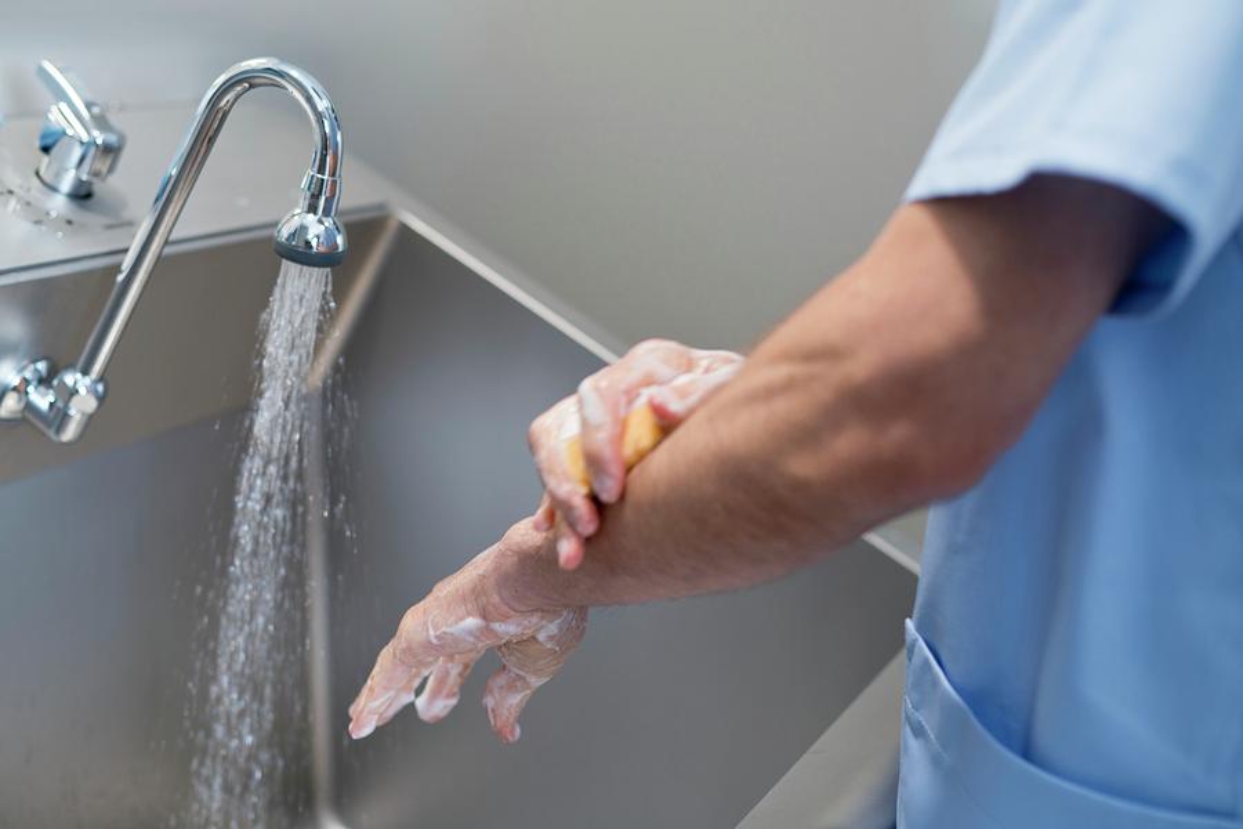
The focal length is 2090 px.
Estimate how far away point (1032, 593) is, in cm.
100.1
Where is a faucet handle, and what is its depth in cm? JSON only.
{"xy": [75, 137], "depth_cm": 141.6}
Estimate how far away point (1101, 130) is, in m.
0.763
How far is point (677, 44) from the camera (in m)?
1.726
